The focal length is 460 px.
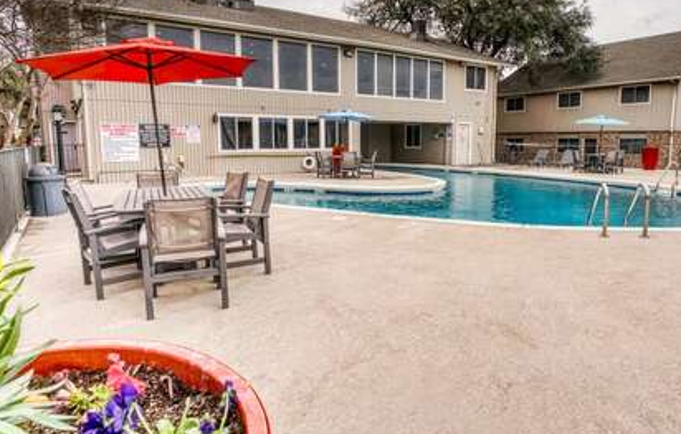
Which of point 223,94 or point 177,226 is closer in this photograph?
point 177,226

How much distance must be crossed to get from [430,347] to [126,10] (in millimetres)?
13186

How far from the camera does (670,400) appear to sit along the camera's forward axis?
2.42 metres

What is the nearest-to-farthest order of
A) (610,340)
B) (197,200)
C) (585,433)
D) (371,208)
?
(585,433), (610,340), (197,200), (371,208)

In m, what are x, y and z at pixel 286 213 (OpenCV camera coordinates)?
(-0.92, -0.08, 8.27)

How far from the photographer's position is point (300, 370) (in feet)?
9.25

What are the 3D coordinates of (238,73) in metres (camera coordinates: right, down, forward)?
(-1.26, -1.83, 5.81)

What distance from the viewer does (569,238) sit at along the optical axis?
605 centimetres

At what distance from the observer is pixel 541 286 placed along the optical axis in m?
4.18

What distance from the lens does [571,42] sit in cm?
2375

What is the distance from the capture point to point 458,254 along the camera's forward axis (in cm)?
531

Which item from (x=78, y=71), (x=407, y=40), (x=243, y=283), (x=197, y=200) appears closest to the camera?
(x=197, y=200)

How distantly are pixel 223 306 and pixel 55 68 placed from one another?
3.36m

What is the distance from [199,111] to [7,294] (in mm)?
14372

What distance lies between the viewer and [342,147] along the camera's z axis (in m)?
16.6

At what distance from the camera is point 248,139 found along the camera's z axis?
1571 cm

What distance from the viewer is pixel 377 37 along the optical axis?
18871mm

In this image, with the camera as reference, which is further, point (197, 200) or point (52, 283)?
point (52, 283)

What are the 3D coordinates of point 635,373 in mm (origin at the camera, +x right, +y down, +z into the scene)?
(1753, 923, 2682)

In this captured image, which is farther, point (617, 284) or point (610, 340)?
point (617, 284)

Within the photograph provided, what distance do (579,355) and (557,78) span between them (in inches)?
990

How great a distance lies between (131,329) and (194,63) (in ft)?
10.6

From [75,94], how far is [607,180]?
58.5 ft
